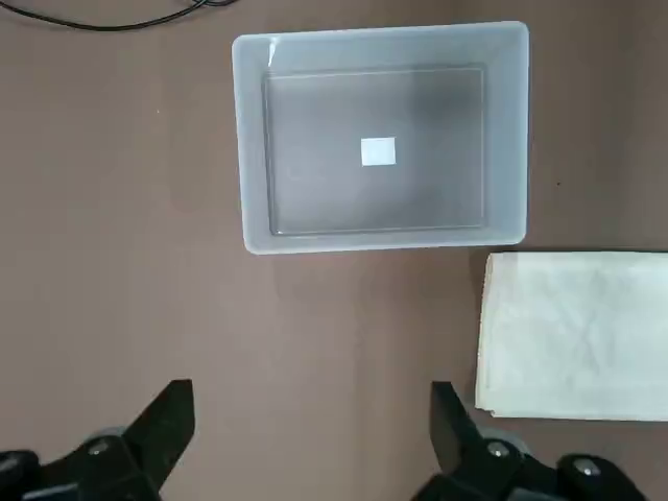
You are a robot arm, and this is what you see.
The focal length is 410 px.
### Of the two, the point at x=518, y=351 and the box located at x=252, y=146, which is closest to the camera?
The box located at x=252, y=146

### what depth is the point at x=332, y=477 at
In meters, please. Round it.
0.61 m

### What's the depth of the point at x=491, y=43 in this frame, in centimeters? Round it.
48 cm

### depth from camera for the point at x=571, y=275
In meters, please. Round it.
0.56 m

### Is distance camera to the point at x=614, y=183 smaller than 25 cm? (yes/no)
No

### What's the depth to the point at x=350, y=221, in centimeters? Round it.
57 cm

